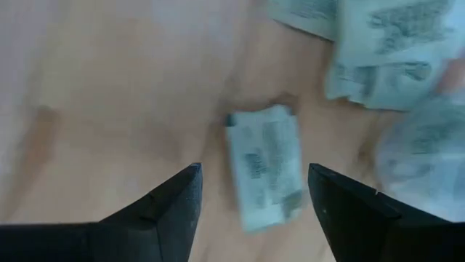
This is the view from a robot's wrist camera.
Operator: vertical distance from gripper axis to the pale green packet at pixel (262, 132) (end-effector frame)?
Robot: Up by 0.6in.
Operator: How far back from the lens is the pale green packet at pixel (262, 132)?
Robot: 4.6in.
